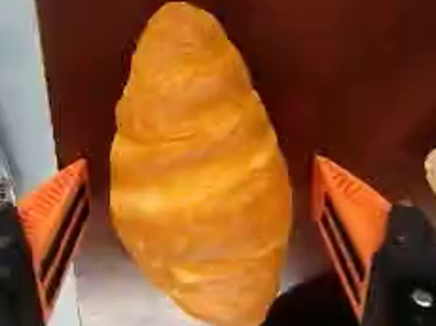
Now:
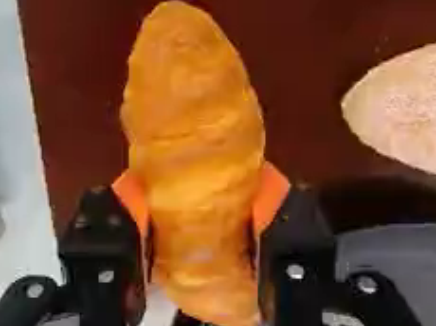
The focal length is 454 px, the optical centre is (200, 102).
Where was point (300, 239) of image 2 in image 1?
moved
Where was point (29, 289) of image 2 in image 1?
moved
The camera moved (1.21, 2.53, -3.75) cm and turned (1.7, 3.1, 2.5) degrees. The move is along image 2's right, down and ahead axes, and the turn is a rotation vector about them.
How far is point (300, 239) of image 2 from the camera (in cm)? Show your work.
Same point in image 1: it moved, so can't triangulate
Depth by eye: about 13.4 cm
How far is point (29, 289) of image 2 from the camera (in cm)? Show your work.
Same point in image 1: it moved, so can't triangulate
Depth by eye: about 12.4 cm
